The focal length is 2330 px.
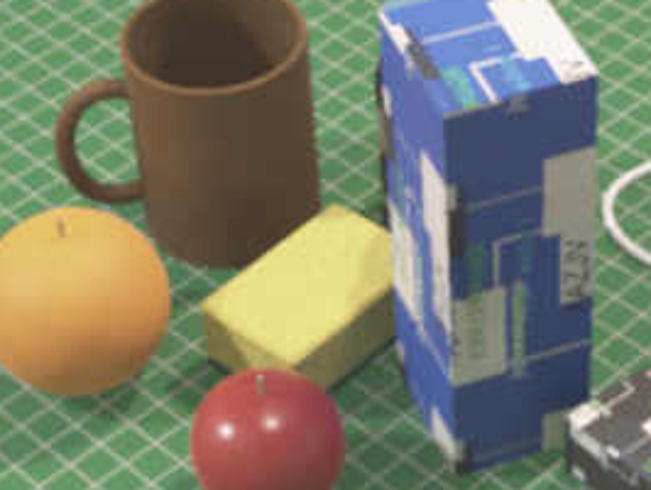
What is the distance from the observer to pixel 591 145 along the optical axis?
89.7 centimetres

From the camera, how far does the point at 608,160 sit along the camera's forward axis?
114.5 centimetres

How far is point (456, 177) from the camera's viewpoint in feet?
2.90

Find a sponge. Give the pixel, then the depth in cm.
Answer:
(309, 305), 102.5 cm

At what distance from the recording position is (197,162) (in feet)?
3.48

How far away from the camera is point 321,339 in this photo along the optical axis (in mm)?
1010

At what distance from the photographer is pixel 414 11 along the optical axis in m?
0.91

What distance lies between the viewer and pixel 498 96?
86.6 centimetres

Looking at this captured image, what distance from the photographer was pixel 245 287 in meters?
1.03
